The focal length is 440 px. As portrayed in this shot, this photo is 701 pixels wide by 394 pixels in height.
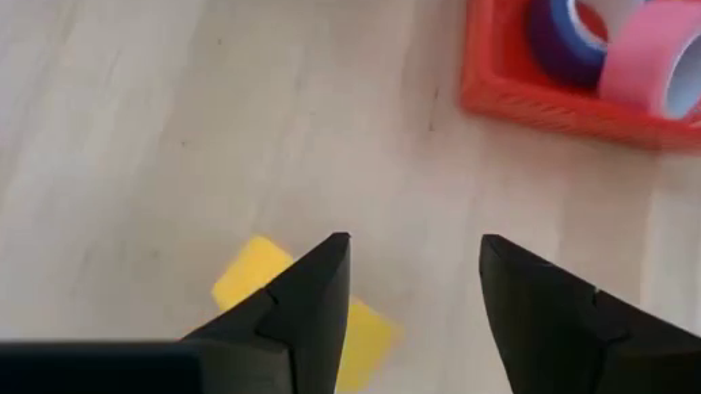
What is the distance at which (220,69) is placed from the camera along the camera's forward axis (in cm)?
19.0

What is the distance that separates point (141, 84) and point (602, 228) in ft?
0.713

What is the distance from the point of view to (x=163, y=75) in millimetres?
186

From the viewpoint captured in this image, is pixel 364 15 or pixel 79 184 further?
pixel 364 15

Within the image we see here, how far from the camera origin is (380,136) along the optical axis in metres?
0.196

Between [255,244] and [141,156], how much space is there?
0.225ft

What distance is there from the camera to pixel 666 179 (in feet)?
0.702

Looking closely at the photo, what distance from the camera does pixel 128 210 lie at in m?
0.178

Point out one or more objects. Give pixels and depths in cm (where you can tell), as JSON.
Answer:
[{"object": "blue tape roll", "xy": [581, 11]}, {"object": "yellow tape roll", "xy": [265, 274]}, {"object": "pink tape roll", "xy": [673, 52], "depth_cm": 17.0}]

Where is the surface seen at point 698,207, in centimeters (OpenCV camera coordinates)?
(17.9, 0.6, 21.5)

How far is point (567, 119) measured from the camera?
0.189m

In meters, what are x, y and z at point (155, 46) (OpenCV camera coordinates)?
(-0.082, -0.063, 0.187)

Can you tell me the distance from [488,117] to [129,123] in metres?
0.156

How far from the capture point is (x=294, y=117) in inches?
7.55

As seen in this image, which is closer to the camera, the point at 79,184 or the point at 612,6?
the point at 79,184

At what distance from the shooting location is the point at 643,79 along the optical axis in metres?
0.176

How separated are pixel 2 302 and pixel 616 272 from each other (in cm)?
25.5

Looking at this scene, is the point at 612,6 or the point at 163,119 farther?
the point at 612,6
